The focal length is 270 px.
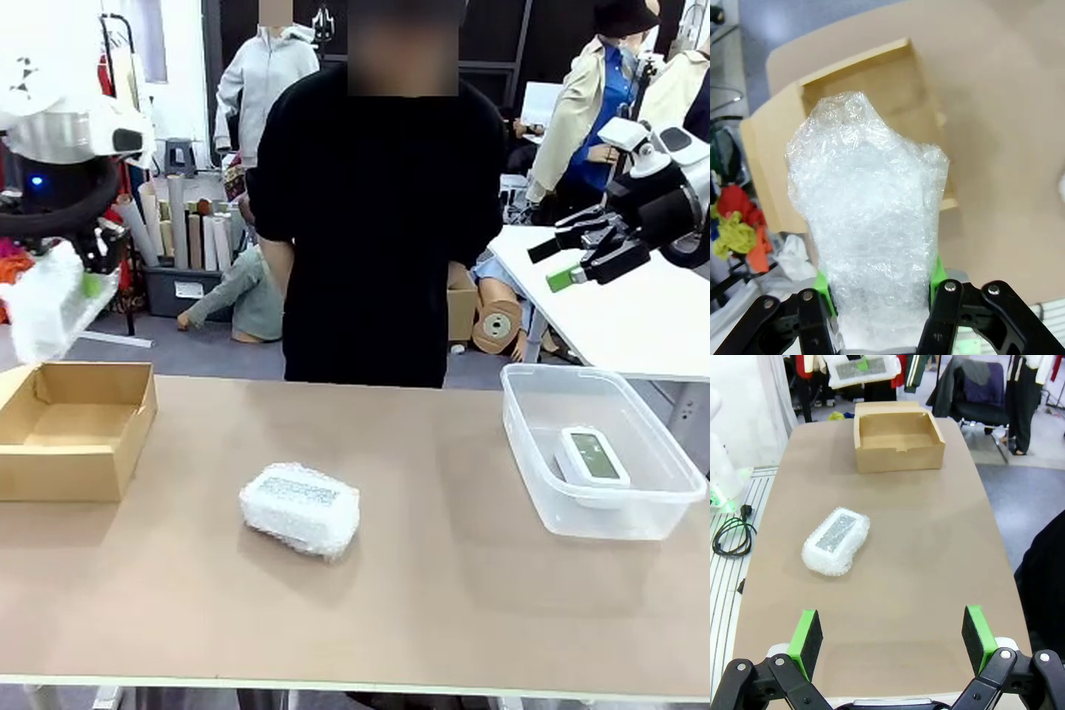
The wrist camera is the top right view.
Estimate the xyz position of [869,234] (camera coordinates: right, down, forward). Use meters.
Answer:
(-0.007, 0.023, 0.108)

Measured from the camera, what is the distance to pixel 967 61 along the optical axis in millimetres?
400

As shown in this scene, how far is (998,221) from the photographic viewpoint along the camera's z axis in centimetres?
43.0

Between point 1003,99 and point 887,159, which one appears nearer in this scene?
point 887,159

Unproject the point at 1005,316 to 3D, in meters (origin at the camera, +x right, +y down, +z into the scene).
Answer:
(0.045, 0.052, 0.085)

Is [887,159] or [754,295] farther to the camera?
[754,295]

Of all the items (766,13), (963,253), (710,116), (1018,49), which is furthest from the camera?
(710,116)

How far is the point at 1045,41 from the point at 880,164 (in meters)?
0.44

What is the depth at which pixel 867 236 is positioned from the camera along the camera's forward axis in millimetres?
108

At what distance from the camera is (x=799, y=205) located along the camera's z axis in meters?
0.11

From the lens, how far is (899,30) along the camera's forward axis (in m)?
0.42

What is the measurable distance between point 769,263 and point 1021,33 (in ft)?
5.71

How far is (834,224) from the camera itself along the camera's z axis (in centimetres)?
10.7

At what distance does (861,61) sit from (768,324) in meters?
0.35

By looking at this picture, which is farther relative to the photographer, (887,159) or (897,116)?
(897,116)

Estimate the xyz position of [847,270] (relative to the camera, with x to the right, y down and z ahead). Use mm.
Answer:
(-18, 41, 113)

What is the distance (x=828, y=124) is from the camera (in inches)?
4.17

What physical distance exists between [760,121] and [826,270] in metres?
0.42

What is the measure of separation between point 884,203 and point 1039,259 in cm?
44.4

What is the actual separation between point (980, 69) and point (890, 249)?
38.5 centimetres

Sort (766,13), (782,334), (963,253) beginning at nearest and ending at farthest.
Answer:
(782,334), (963,253), (766,13)

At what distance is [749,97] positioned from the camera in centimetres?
151.1

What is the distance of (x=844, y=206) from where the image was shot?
0.344ft
